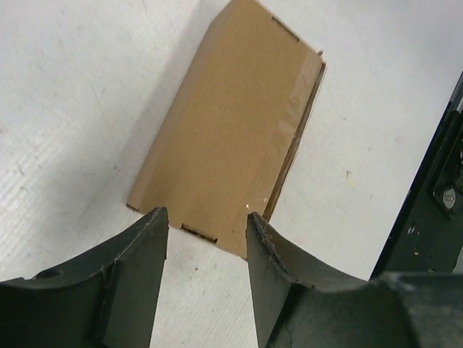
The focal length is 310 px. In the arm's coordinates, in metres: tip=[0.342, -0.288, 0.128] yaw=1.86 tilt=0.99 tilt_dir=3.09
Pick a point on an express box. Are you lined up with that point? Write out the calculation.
Express box: at (234, 122)
Spot straight below the gripper: (168, 209)
Error right in the picture ≈ 0.047 m
Error up in the picture ≈ 0.061 m
Picture right, in the arm's axes = (cos(yaw), sin(yaw)) = (cos(1.86), sin(1.86)) = (-0.285, 0.958)
Picture up, in the arm's axes = (-sin(yaw), cos(yaw)) = (-0.958, -0.285)
Move = error right * picture right + error up * picture up = 0.047 * (-0.285, 0.958) + 0.061 * (-0.958, -0.285) = (-0.072, 0.028) m
Target = tip + move = (0.342, -0.288) + (-0.072, 0.028) = (0.270, -0.260) m
Distance to move = sqrt((-0.072)^2 + 0.028^2) = 0.077 m
Lined up (within 0.02 m)? 0.077 >= 0.02, so no
